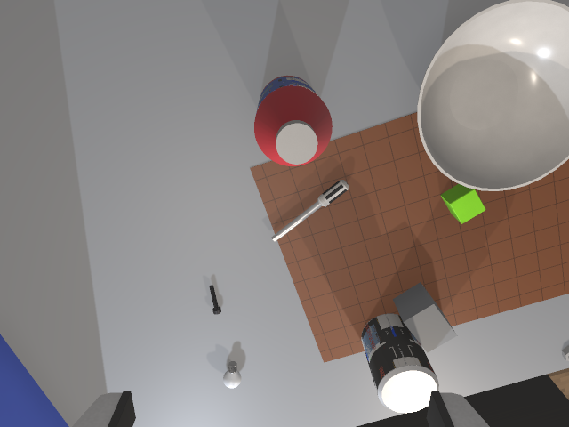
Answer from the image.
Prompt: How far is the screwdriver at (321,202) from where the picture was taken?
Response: 51.5 centimeters.

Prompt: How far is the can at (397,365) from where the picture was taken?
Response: 50.2 centimeters.

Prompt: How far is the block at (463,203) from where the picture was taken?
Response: 50.2 centimeters.

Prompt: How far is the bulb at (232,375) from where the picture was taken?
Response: 60.6 centimeters.

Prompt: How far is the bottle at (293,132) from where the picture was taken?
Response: 30.3 centimeters.

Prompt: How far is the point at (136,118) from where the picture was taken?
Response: 48.9 centimeters.

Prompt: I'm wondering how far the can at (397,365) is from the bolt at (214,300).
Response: 24.6 centimeters.

